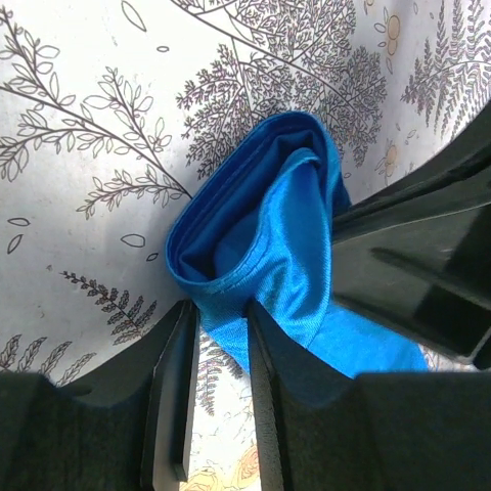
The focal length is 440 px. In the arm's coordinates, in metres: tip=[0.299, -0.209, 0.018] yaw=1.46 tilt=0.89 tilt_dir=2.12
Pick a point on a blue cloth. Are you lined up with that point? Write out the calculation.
Blue cloth: at (249, 244)
Where the gripper would land if it went straight down: (218, 305)
Offset right in the picture ≈ 0.005 m
Offset up in the picture ≈ 0.023 m
Picture right, in the arm's axes = (cos(yaw), sin(yaw)) = (cos(1.46), sin(1.46)) = (0.111, 0.994)
Picture up, in the arm's axes = (-sin(yaw), cos(yaw)) = (-0.994, 0.111)
Move = offset right × picture right + offset up × picture up = 0.005 × (0.111, 0.994) + 0.023 × (-0.994, 0.111) = (-0.022, 0.008) m
New position = tip + move = (0.299, -0.209) + (-0.022, 0.008) = (0.277, -0.201) m
Distance to move = √((-0.022)² + 0.008²) = 0.023 m
Lined up (within 0.02 m)? 0.023 ≥ 0.02, so no
